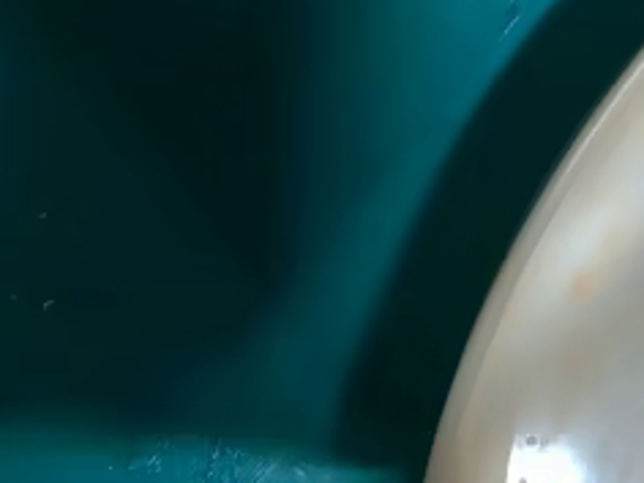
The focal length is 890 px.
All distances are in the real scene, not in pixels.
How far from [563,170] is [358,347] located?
31mm

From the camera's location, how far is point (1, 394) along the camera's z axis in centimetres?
10.3

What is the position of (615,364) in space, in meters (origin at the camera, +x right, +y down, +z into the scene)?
(0.035, 0.015, 0.102)

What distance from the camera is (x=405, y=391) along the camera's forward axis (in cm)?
10.7

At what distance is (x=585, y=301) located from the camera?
0.328ft

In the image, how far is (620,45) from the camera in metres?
0.096

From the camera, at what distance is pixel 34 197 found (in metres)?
0.096

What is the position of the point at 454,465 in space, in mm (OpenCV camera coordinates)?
(16, 27, 104)

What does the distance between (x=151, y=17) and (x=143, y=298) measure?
0.030 m

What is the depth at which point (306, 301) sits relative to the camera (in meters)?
0.101

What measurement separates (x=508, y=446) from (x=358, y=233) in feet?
0.102

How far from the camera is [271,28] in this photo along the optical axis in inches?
3.59

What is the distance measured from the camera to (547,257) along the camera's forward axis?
10.0 centimetres

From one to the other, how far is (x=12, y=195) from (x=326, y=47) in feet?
0.118

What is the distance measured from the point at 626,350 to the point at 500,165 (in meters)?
0.027

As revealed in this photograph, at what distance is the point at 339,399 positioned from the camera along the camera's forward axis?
0.106 meters

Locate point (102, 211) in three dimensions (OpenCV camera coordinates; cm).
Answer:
(-2.3, -0.3, 9.7)
